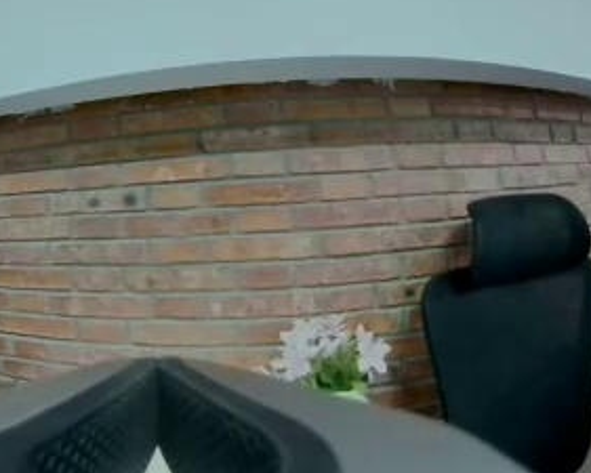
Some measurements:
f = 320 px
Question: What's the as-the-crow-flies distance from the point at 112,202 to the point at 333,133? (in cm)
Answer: 52

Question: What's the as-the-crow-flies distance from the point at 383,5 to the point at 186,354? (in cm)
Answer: 85

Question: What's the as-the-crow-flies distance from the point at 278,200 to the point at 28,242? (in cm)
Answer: 60

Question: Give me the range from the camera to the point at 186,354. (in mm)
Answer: 658

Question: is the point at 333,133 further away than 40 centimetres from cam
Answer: yes

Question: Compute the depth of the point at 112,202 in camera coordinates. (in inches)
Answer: 24

